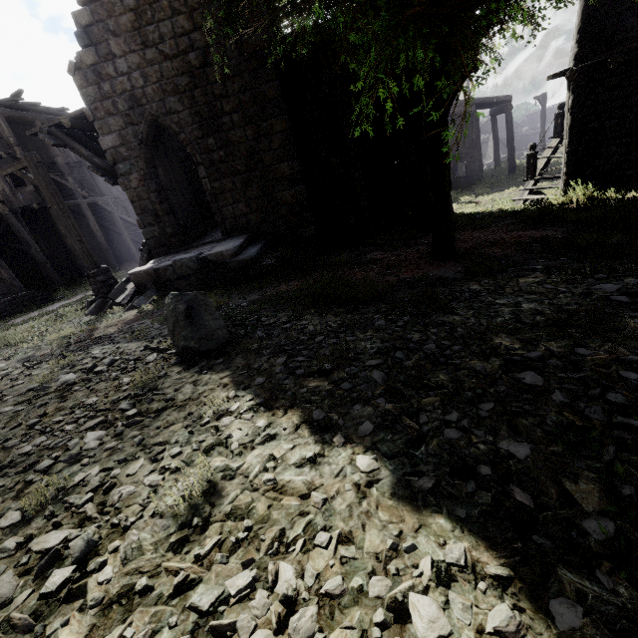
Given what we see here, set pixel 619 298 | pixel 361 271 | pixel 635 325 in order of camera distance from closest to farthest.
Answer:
pixel 635 325, pixel 619 298, pixel 361 271

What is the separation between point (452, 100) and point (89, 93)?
1126 cm

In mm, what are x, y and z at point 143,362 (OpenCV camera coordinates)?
(-2710, 668, 4914)

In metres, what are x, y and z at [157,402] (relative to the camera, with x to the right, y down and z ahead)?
(-1.87, 0.96, 3.69)

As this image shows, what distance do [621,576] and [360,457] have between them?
141 centimetres

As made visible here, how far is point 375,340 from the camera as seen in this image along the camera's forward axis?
4137 millimetres

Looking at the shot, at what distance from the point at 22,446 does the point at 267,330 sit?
3136 mm

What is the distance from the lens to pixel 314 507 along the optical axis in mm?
2070

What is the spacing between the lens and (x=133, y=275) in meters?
9.66

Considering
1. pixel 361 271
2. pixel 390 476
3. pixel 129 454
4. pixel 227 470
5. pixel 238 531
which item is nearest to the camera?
pixel 238 531

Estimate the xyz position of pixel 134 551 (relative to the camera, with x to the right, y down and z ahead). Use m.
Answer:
(-1.16, 1.46, 2.00)

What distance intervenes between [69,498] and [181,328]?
98.1 inches

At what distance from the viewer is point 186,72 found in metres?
9.31

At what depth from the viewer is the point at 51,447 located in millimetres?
3203

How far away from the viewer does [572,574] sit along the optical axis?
1.52 meters

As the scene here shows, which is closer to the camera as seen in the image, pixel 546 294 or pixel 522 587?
pixel 522 587

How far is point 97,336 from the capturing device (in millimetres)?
6879

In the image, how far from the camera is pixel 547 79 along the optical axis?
10000 mm

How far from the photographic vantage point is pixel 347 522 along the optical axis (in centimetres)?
194

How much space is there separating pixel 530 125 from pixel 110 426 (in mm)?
78668

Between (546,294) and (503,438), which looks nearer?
(503,438)

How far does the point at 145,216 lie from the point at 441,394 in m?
11.8

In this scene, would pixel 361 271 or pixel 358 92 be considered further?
pixel 358 92
